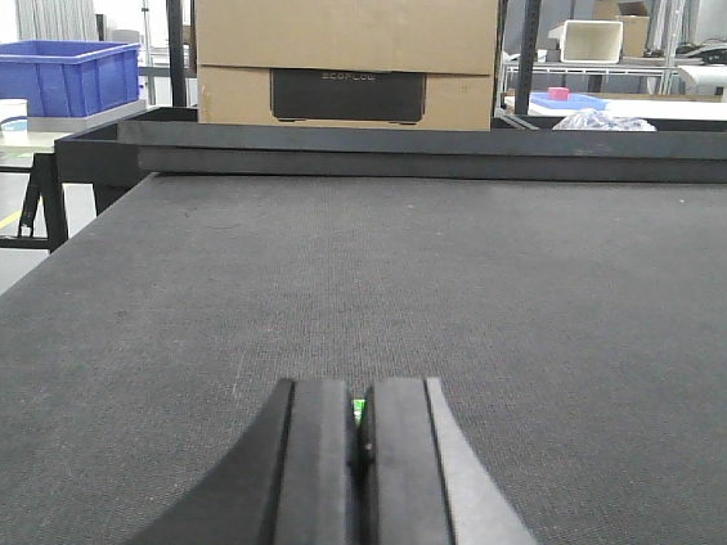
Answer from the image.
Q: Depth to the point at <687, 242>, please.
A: 74.4 cm
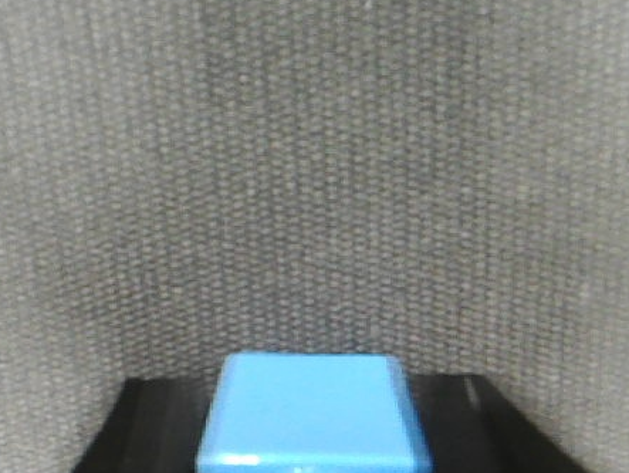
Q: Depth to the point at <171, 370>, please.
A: 14.0 cm
